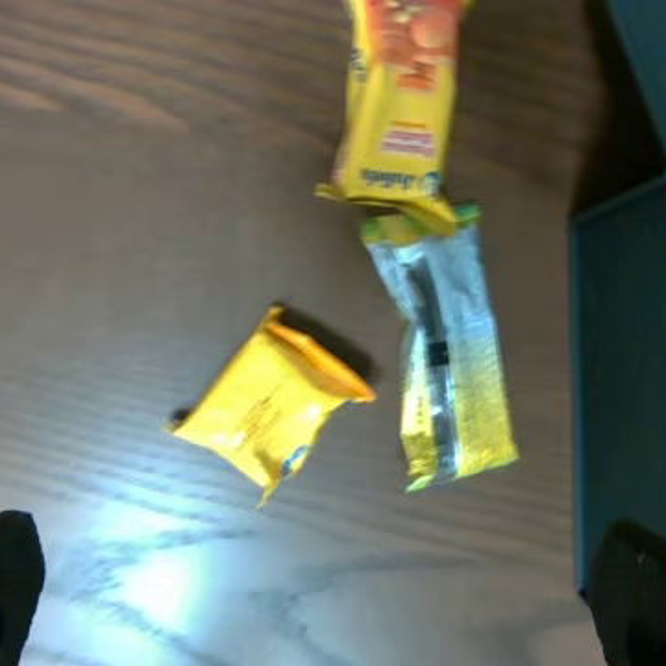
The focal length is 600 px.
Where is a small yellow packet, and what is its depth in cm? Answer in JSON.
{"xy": [283, 385], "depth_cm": 25.6}
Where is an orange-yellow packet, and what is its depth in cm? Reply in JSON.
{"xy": [387, 174], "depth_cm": 25.6}
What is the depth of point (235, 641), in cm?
28.3
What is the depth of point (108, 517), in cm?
28.1
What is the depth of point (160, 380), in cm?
28.1
